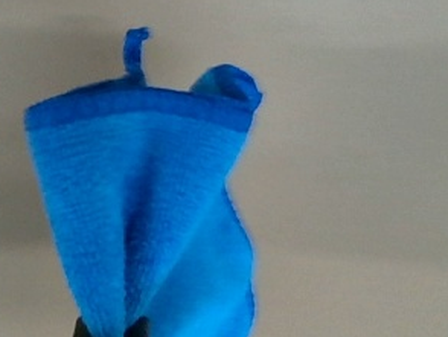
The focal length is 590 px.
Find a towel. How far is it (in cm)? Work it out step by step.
Position in the image: (136, 157)
Edge pixels: (46, 206), (235, 213)
Apparent size = √((235 − 46)² + (213 − 206)²) = 189 px
Real size ≈ 5.9 cm
Depth = focal length × real size / apparent size = 590 × 5.9 / 189 = 18.4 cm
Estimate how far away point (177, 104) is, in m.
0.17
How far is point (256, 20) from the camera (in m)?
0.36
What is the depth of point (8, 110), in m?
0.39
